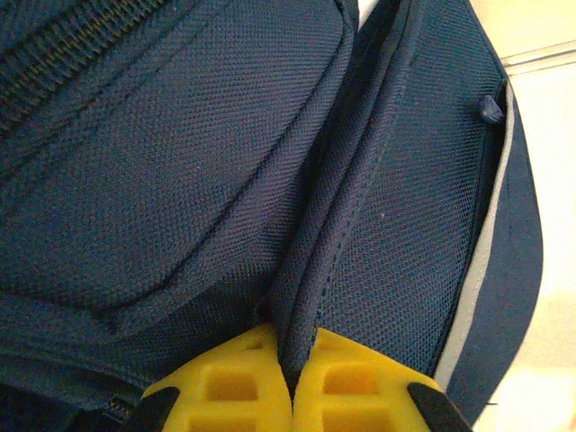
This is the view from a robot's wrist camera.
### Let me know the depth of point <526, 17>.
[A] 29.3 centimetres
[B] 53.4 centimetres
B

### Tell me the distance from the viewpoint to point <233, 355>.
[A] 7.5 centimetres
[B] 13.7 centimetres
A

### What is the depth value of point <301, 35>?
[A] 14.5 centimetres
[B] 8.5 centimetres
B

### Camera distance of point <137, 228>?
[A] 6.9 centimetres
[B] 3.8 centimetres
[C] 1.2 centimetres
[D] 2.1 centimetres
A

### Report the point-to-point distance between point <99, 181> and point <231, 368>.
[A] 4.4 centimetres
[B] 6.5 centimetres
A

### Distance of point <99, 181> from the lens?
[A] 6.4 centimetres
[B] 3.3 centimetres
[C] 1.7 centimetres
[D] 12.6 centimetres
A

